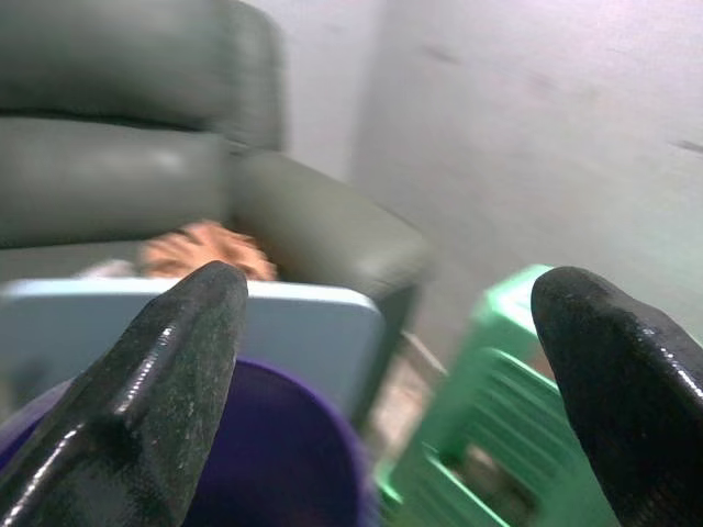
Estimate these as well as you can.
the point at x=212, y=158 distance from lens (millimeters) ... 990
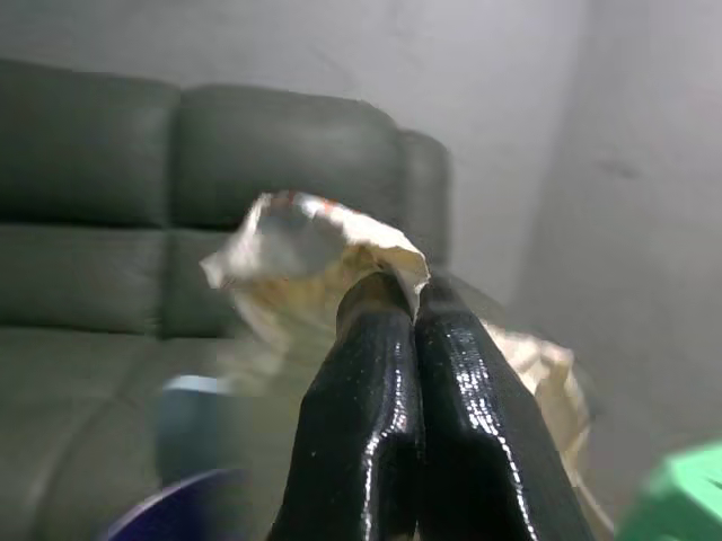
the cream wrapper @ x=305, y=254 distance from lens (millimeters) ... 109
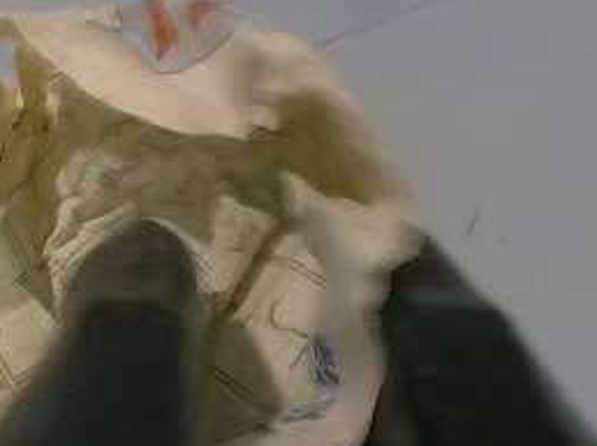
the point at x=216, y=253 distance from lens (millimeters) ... 105
